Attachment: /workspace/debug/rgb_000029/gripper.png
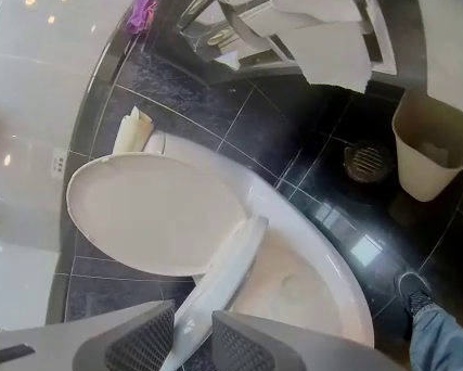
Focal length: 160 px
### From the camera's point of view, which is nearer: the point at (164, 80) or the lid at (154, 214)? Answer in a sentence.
Between the point at (164, 80) and the lid at (154, 214), the one more in the foreground is the lid at (154, 214).

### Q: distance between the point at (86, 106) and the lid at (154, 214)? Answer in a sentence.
The actual distance between the point at (86, 106) and the lid at (154, 214) is close to 37.7cm.

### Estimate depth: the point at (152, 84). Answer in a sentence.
The point at (152, 84) is at a depth of 43.5cm.

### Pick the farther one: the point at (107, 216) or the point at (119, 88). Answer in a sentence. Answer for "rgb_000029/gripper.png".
Of the point at (107, 216) and the point at (119, 88), the camera is farther from the point at (119, 88).

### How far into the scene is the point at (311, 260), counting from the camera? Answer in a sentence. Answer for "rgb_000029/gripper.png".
Measured from the camera, the point at (311, 260) is 31.1cm away.

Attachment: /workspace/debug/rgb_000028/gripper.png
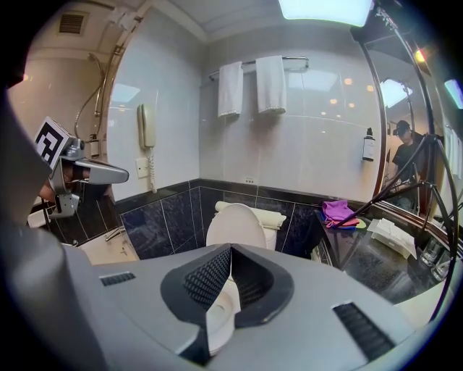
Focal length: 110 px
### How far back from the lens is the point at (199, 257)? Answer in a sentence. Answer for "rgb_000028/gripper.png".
The camera is separated from the point at (199, 257) by 7.6cm.

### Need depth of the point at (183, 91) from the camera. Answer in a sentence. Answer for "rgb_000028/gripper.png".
Measured from the camera, the point at (183, 91) is 53.1cm away.

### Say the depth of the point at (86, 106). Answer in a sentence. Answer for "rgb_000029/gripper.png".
From the lens, the point at (86, 106) is about 35.4cm away.

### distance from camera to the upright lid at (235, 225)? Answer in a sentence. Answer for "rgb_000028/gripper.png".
The upright lid at (235, 225) has a depth from the camera of 54.6cm.

